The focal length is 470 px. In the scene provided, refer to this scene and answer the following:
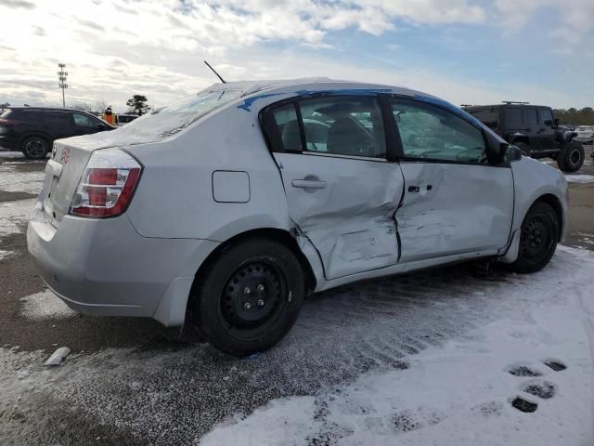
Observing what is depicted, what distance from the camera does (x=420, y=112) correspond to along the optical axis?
140 inches

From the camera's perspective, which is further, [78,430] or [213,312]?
[213,312]

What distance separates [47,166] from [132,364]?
4.64 feet

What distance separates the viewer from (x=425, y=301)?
12.3 ft

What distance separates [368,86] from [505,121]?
34.5 ft

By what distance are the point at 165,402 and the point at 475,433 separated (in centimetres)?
152

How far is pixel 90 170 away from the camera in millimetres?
2449

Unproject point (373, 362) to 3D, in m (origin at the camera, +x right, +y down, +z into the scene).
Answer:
(0.46, 0.83, 2.81)

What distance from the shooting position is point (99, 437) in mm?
2158

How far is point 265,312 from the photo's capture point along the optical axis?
288 centimetres

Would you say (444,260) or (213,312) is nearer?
(213,312)

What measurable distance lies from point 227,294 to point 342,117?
1.40 metres

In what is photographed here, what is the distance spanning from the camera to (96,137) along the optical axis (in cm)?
300

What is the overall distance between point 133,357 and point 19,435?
0.77 metres

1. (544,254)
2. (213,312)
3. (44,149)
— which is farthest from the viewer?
(44,149)

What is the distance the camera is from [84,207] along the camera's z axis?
2.42 m

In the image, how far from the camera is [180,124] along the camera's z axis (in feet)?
9.37

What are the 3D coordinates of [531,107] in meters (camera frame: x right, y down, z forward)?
(6.48, -3.19, 13.05)

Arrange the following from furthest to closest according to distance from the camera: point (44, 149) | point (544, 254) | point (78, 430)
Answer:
point (44, 149), point (544, 254), point (78, 430)

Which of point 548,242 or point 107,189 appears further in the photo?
point 548,242

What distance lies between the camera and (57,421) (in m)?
2.26

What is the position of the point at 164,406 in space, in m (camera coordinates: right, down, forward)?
(-0.67, 0.93, 2.39)

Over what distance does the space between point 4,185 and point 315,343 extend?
877 cm
